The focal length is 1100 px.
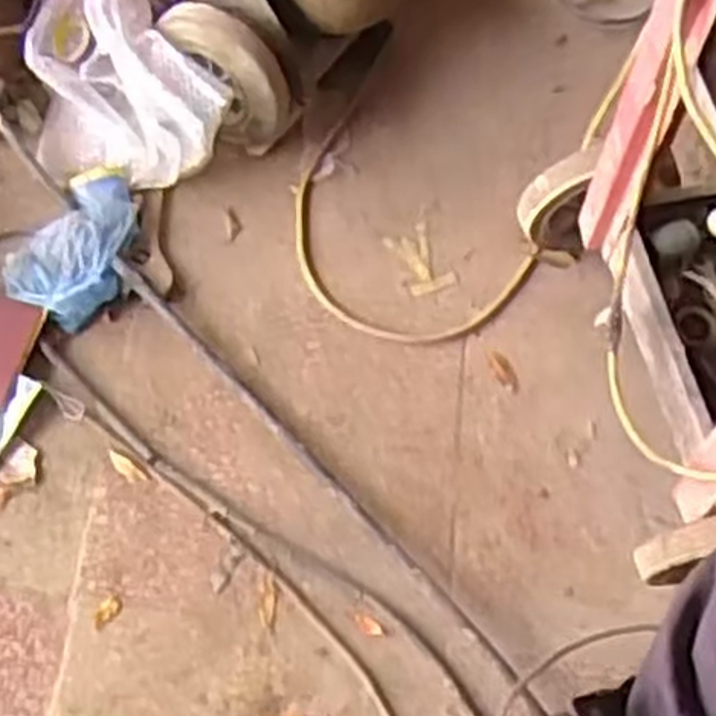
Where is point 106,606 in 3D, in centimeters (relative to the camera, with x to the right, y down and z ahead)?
(-27.1, 26.8, 116.2)

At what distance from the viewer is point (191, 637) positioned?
1156 mm

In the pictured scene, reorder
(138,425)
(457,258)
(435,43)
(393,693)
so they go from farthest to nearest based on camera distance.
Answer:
(435,43)
(457,258)
(138,425)
(393,693)

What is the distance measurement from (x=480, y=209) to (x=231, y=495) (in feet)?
1.63

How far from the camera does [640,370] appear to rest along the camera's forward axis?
1285 mm

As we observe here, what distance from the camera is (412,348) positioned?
4.345 feet

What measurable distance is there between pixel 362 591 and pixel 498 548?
0.524 feet

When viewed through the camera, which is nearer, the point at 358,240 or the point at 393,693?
the point at 393,693

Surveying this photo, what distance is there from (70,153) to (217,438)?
1.442 ft

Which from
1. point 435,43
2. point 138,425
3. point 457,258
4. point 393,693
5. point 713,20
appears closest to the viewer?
point 713,20

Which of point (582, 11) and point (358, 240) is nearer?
point (358, 240)

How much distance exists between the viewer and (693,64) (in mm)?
997

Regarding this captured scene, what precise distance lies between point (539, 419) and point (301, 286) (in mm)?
330

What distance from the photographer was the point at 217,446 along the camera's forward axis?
1251 millimetres

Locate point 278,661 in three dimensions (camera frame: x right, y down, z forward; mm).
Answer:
(-83, 319, 1145)

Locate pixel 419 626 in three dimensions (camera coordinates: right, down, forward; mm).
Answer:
(64, 284, 1164)

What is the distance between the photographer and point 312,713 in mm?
1126

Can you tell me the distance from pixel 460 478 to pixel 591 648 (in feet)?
0.75

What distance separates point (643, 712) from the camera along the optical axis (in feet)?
1.44

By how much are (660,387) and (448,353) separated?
251 millimetres

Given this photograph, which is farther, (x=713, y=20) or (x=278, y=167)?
(x=278, y=167)

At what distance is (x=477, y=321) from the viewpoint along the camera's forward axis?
134.7 cm

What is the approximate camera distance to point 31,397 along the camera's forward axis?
1.26 meters
